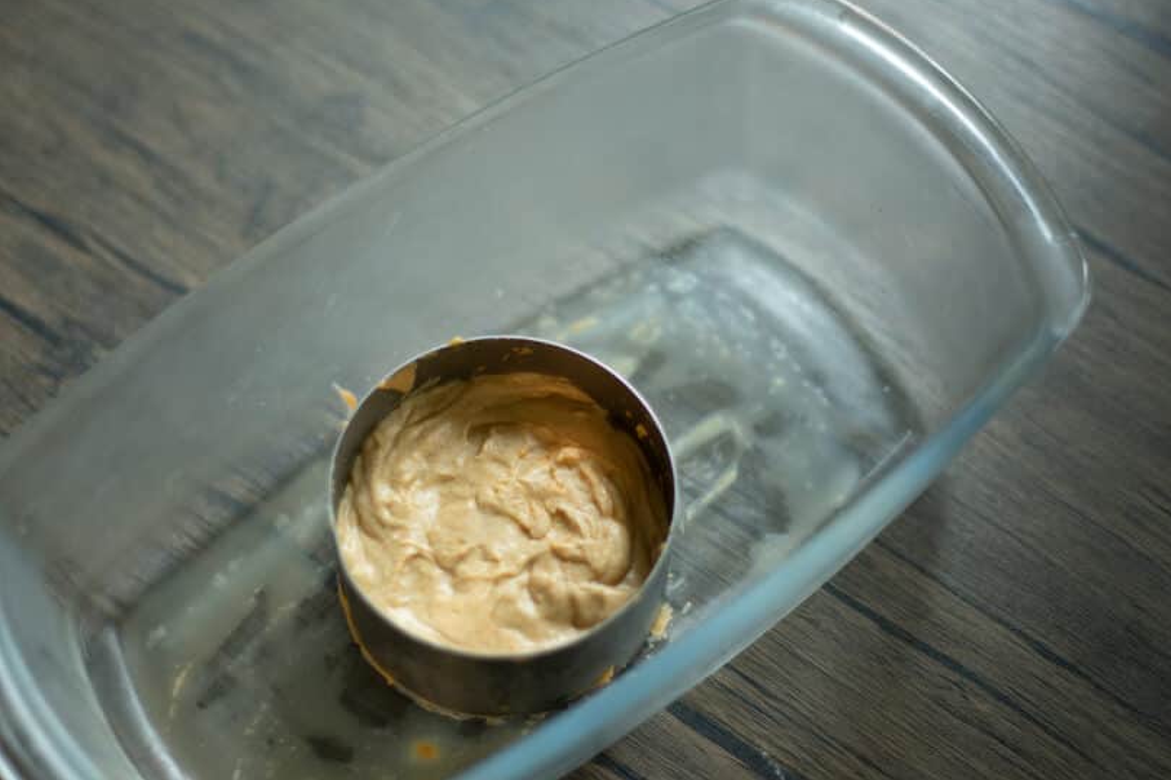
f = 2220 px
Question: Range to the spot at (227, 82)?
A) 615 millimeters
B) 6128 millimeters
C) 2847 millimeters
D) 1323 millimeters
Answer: A

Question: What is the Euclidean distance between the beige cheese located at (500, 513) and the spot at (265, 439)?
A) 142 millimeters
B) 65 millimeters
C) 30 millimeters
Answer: B

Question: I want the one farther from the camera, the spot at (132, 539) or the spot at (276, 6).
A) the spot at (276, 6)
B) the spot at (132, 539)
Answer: A

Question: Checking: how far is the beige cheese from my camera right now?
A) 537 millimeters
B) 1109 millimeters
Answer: A

